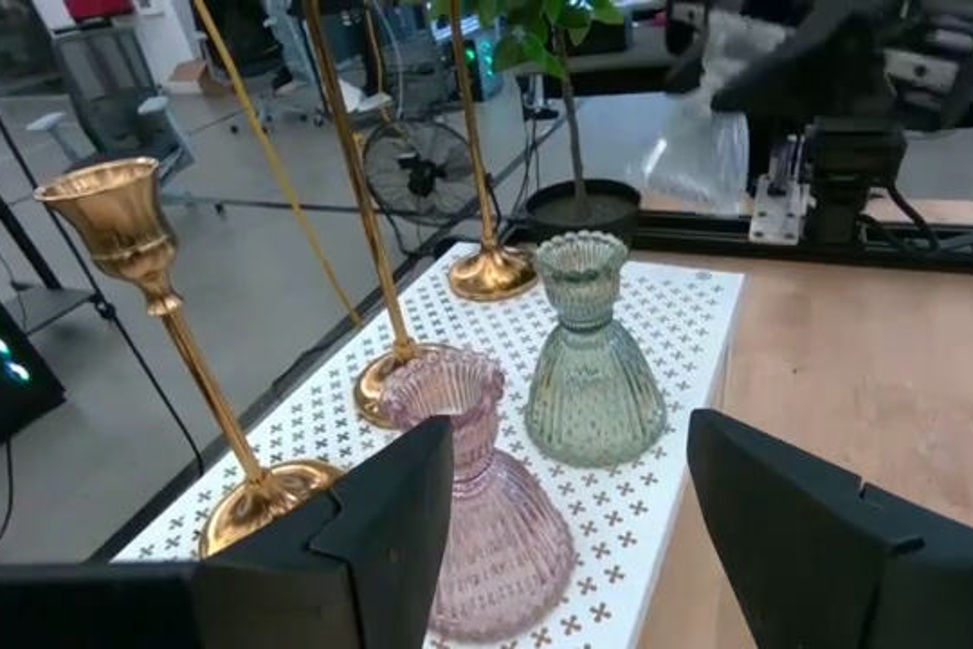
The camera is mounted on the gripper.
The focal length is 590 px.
Point to the pink vase, then give the depth in cm. [471, 487], 19 cm
